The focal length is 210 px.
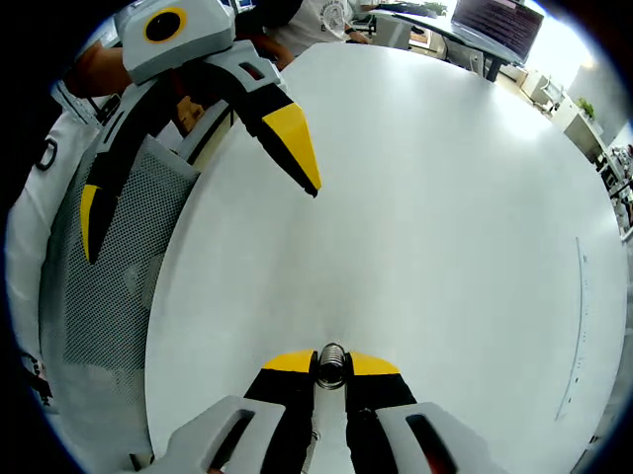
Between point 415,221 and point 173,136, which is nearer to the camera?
point 415,221

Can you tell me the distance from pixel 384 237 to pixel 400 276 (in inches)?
1.39

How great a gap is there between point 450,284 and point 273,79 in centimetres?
19.7

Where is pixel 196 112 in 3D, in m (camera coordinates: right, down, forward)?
(-0.951, -1.038, 1.066)

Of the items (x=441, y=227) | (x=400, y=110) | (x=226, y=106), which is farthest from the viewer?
(x=226, y=106)

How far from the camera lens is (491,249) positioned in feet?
0.530

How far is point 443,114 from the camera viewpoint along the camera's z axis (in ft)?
0.724

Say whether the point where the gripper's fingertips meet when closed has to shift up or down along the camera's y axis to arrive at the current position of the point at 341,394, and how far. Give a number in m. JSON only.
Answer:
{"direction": "down", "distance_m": 0.051}

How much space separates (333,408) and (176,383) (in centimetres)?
16.2

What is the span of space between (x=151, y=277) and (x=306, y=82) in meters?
0.369

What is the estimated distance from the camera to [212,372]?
14.9 cm

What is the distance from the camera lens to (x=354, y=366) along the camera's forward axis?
8.8 cm

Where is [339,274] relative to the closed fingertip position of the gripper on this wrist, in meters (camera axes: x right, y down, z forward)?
(0.007, -0.045, 0.042)

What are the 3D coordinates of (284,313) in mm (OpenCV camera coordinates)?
(-33, 49, 162)

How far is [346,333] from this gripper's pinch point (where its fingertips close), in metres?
0.031

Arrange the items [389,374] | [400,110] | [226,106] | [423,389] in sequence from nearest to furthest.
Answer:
[389,374]
[423,389]
[400,110]
[226,106]

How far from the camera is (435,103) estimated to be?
229 millimetres

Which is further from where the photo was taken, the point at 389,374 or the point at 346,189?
the point at 346,189

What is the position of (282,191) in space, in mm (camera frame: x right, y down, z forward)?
(-42, -60, 195)

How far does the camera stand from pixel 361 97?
237 mm

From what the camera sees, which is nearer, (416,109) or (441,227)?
(441,227)

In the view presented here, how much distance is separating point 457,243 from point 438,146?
124 mm

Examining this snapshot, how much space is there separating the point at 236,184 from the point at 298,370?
0.194 m

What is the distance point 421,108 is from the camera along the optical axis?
0.225 m

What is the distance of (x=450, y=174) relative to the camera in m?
0.188

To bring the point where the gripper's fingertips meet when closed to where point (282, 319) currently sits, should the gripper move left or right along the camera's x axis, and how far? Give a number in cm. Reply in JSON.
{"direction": "left", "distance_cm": 3.9}

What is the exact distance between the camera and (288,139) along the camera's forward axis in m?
0.083
